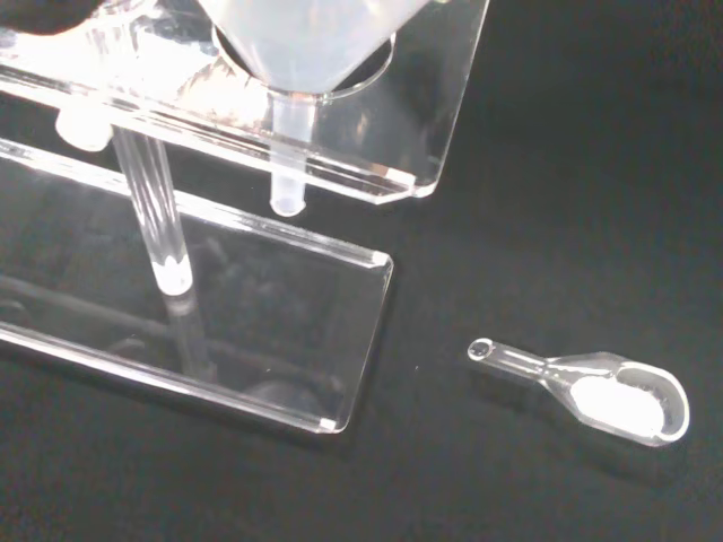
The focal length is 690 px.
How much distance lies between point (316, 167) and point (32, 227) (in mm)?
233

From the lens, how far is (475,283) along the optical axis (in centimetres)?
35.8

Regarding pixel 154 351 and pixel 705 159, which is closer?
pixel 154 351

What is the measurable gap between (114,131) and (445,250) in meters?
0.190

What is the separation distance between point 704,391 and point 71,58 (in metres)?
0.320

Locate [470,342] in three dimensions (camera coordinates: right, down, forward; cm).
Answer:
(5.3, 3.5, 34.3)

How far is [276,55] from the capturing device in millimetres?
152

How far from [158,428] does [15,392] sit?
0.064 meters

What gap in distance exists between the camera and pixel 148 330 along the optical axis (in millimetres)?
323

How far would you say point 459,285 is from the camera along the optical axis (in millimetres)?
356

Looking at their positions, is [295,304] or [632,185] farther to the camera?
[632,185]

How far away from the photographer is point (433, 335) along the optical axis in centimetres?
34.2

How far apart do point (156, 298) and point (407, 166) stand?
0.678 feet

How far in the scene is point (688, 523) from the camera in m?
0.317

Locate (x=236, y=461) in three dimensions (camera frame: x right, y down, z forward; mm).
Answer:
(-56, 83, 303)

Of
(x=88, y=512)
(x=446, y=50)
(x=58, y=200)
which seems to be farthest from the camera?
(x=58, y=200)

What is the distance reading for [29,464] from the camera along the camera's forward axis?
0.292 meters

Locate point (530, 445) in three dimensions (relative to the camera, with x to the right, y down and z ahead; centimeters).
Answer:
(7.7, 8.1, 32.3)

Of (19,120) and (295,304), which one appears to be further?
(19,120)

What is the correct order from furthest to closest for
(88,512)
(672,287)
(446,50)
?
(672,287)
(88,512)
(446,50)

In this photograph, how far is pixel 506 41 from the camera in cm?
43.8

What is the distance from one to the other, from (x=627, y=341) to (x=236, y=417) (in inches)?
7.81

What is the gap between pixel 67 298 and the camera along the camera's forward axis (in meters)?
0.325
